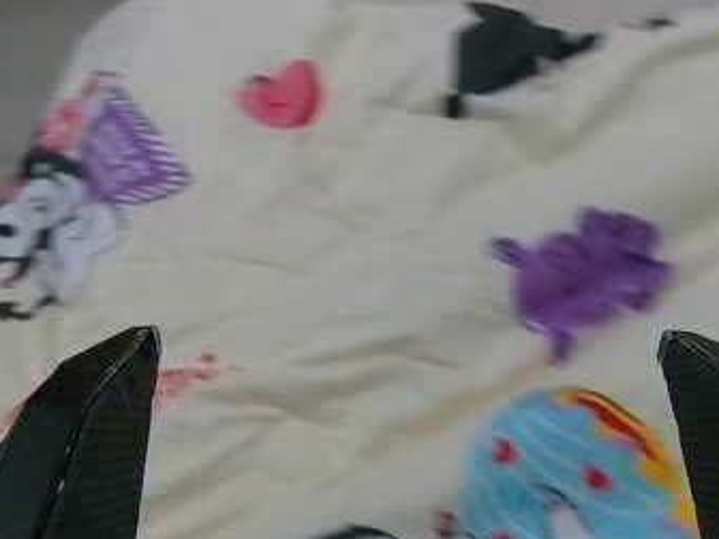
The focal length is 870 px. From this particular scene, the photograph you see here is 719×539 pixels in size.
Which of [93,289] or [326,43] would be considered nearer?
[93,289]

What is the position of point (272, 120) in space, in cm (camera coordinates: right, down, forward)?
(-6.6, -11.2, 67.1)

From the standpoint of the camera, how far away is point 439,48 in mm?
682

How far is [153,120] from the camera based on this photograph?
0.69m

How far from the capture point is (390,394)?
1.634 feet

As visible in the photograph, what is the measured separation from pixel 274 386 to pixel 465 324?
4.60 inches

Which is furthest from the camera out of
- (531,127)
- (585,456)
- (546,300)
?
(531,127)

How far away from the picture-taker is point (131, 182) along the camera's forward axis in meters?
0.65

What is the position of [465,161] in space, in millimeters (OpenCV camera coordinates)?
(73, -74, 615)

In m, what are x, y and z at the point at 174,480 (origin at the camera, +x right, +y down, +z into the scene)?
(-0.099, 0.113, 0.476)

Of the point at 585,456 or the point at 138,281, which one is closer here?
the point at 585,456

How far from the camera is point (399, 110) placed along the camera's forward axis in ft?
2.16

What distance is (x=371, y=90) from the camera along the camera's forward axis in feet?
2.21

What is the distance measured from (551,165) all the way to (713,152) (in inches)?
4.05

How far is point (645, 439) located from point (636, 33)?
33.4cm

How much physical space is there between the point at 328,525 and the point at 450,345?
0.13 m

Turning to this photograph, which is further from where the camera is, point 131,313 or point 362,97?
point 362,97

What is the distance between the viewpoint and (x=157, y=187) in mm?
644

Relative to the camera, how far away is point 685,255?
54.0cm

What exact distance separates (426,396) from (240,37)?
0.39 m

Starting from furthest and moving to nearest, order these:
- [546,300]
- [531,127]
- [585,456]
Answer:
[531,127] → [546,300] → [585,456]

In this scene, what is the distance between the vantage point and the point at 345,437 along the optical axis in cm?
48.2

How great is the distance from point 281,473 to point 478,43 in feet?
1.20
